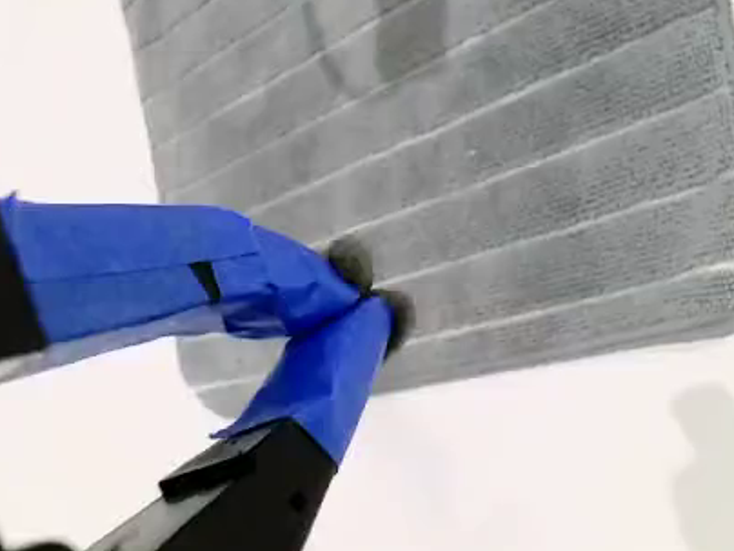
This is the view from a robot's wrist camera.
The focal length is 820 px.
Check whether the distance from the camera to point (307, 84) is below 20 cm. -> no
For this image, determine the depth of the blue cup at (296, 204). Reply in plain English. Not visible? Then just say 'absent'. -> absent
Locate the whole towel and estimate the distance from the camera (centimeters). Not visible? Then just say 'absent'. -> (449, 80), 31.1 cm
